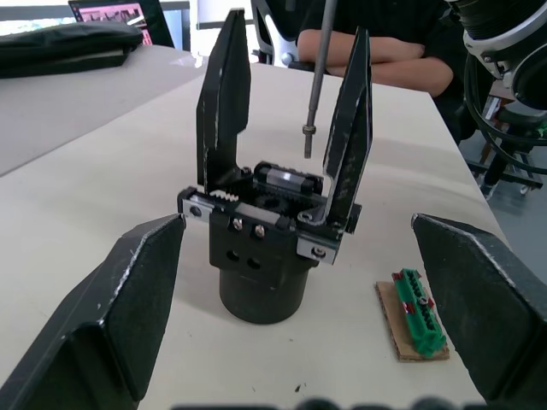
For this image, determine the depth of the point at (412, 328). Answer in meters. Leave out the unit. 0.170
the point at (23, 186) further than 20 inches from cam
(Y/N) N.
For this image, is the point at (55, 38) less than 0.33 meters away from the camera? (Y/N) N.
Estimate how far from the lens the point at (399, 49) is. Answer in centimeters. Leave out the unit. 85.5
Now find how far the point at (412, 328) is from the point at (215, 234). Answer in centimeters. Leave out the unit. 11.0
